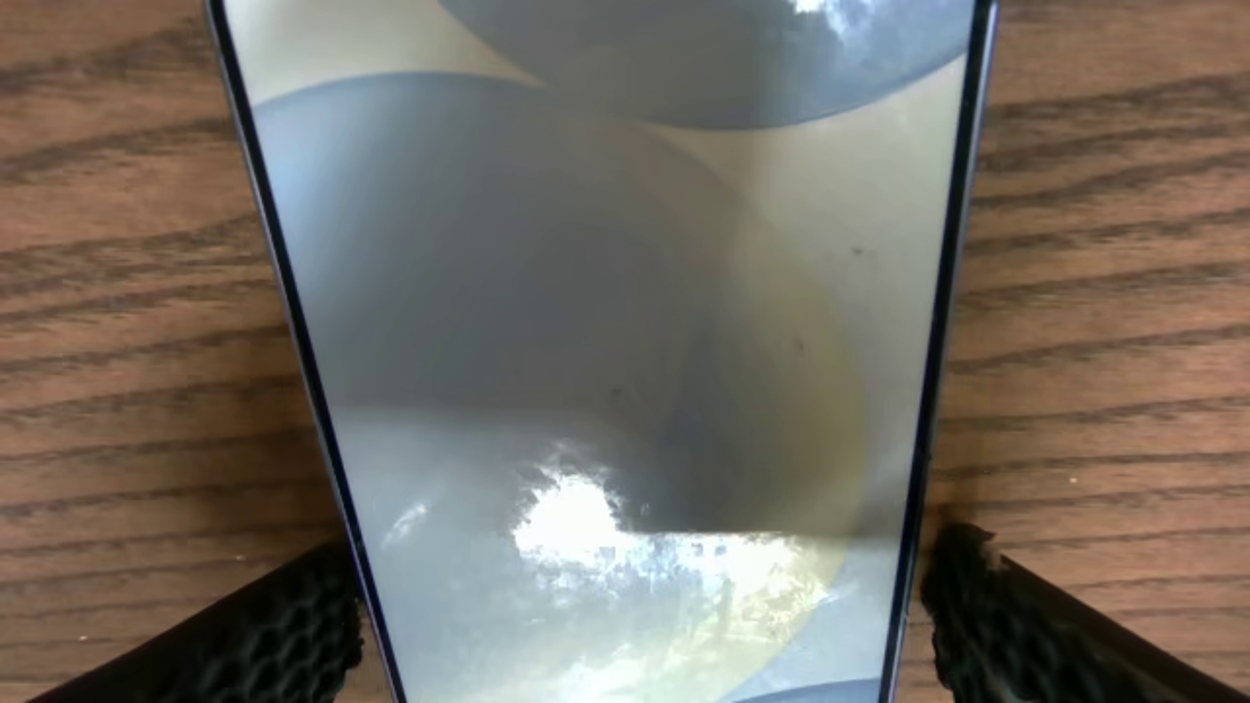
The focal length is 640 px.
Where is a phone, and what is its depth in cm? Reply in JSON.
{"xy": [614, 198], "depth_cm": 7.0}
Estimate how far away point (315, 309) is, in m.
0.074
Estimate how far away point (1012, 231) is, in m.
0.077
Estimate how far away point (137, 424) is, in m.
0.087
